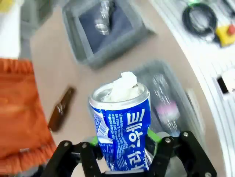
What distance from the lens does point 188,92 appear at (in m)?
0.341

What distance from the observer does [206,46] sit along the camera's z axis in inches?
17.00

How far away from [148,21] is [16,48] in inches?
32.75

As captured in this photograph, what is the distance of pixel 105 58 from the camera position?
15.39 inches

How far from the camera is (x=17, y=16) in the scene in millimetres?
744

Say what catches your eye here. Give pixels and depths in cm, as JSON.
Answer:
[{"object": "dark can", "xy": [103, 22], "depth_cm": 41.5}]

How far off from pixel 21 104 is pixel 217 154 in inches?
30.10

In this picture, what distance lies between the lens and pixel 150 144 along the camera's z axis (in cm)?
11.2

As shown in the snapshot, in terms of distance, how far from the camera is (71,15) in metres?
0.456

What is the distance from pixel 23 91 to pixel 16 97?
0.055 metres

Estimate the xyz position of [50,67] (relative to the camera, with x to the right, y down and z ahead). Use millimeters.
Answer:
(-292, -99, 526)

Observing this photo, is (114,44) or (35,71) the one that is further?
(35,71)

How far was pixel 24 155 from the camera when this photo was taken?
1.508 feet

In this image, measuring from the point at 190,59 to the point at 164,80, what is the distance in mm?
241

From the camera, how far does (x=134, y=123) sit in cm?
10.7

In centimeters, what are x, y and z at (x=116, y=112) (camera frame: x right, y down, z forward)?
(-0.1, 1.7, 10.1)

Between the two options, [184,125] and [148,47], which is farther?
[148,47]

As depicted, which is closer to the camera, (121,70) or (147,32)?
(147,32)
